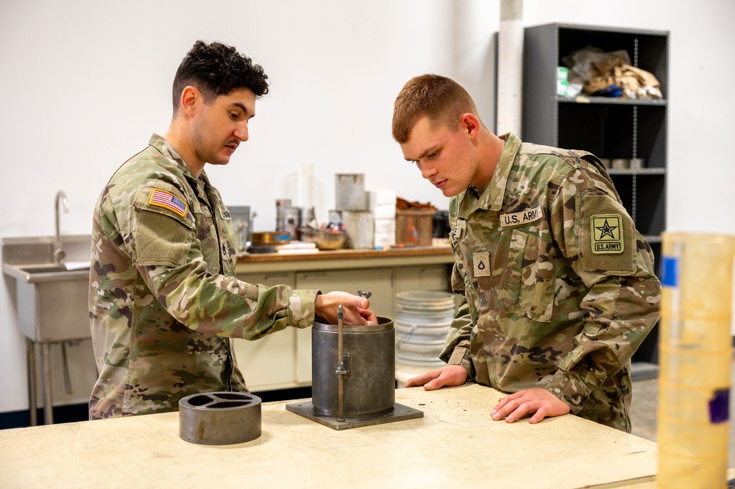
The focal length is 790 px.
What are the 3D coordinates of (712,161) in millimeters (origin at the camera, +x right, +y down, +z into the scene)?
(2990, -721, 6809)

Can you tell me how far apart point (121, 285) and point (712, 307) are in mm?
1523

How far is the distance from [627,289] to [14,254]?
3.70m

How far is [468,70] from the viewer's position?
5801 millimetres

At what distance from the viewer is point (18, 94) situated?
4.54 m

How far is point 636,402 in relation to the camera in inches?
208

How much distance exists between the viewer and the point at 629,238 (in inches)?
78.2

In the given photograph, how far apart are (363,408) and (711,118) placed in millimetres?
5890

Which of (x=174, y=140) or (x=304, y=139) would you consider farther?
(x=304, y=139)

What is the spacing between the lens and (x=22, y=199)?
4555 mm

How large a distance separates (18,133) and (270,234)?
61.2 inches

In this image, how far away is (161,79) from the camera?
4898mm

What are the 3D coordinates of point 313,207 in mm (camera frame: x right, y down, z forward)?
(-356, -244, 5203)

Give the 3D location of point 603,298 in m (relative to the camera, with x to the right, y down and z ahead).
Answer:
(0.60, 0.14, 1.99)

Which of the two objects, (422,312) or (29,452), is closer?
(29,452)

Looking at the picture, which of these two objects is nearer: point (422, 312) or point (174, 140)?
point (174, 140)

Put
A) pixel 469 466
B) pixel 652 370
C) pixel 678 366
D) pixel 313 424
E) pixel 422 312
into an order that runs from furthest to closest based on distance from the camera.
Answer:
1. pixel 652 370
2. pixel 422 312
3. pixel 313 424
4. pixel 469 466
5. pixel 678 366

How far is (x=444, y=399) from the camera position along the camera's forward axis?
2.15 metres

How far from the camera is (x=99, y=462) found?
1.63 metres

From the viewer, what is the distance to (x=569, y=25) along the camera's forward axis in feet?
17.8

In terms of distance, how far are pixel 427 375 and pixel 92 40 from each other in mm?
3415

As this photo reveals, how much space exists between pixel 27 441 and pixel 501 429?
109 centimetres

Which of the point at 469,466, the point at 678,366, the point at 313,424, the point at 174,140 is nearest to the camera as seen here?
the point at 678,366
